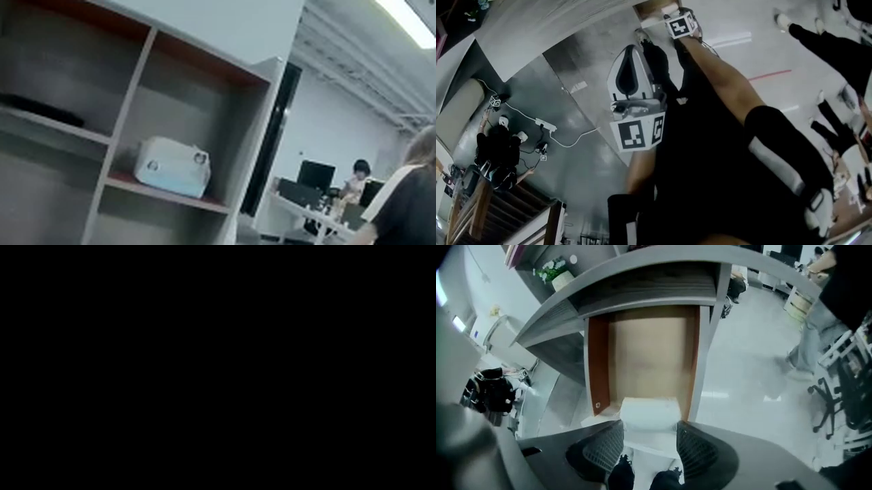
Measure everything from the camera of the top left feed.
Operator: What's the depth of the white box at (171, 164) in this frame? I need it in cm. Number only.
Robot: 48.6
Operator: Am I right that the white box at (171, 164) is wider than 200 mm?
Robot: nope
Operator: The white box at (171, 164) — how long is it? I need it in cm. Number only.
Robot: 14.0
